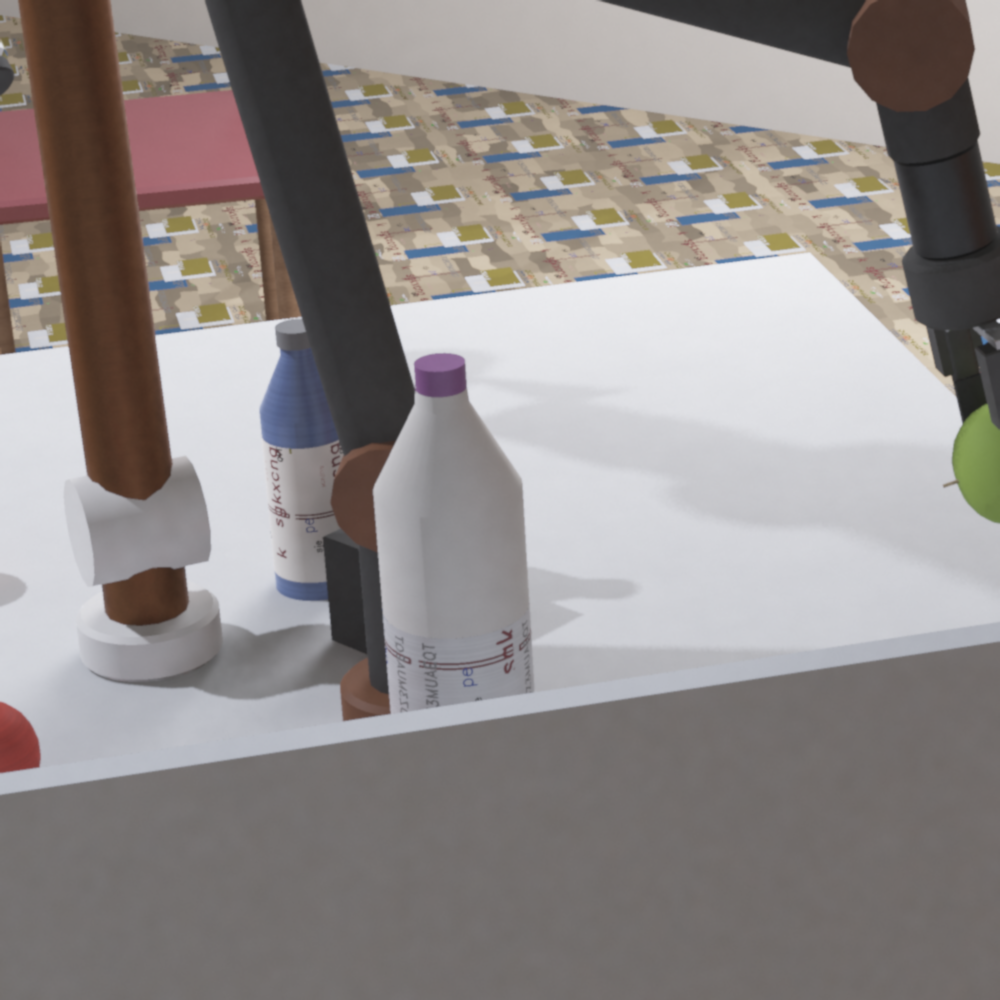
**Now find how far the surface at 360,642 is from the surface at 144,497.**
0.2 m.

**If I'm looking through this camera, how far away is the bottle located at 298,466?**
2.0 m.

**Tell me: the surface at 428,950 or the surface at 360,642, which is nearer the camera?**
The surface at 428,950.

